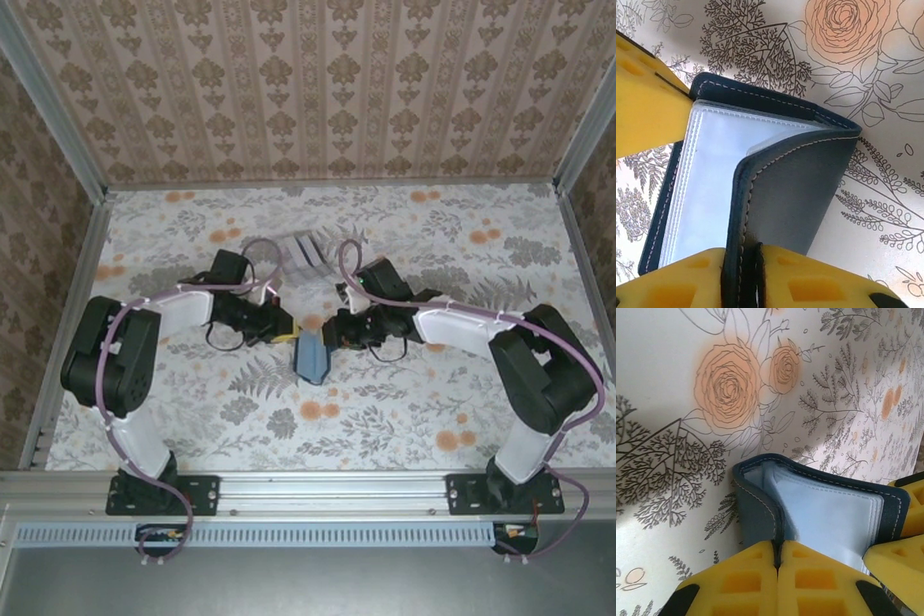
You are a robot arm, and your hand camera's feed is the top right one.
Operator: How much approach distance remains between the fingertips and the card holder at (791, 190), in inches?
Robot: 0.4 in.
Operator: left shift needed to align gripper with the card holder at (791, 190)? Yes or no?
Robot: No.
